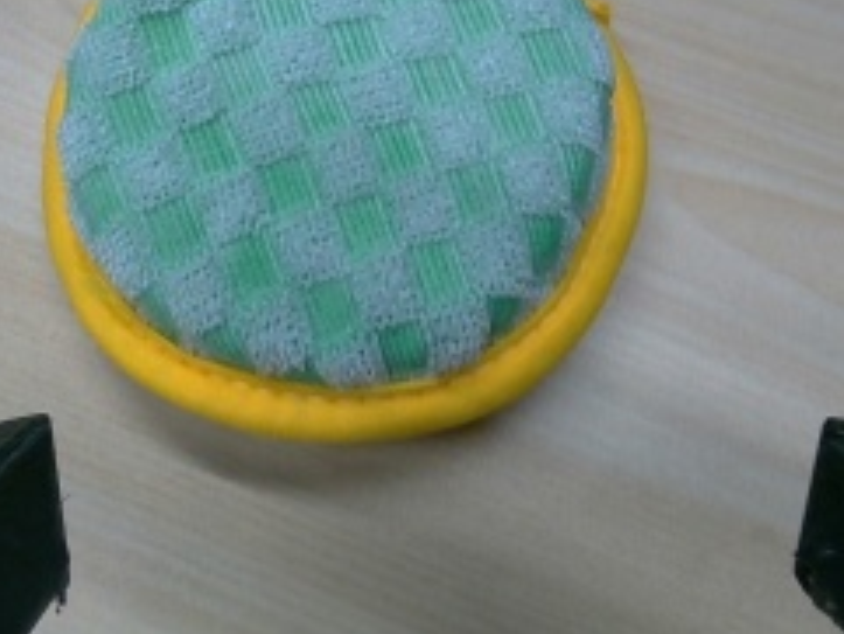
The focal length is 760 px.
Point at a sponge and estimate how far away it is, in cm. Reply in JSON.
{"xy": [344, 155], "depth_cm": 13.2}
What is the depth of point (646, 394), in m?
0.153
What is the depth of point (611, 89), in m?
0.138
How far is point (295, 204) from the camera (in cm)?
13.1
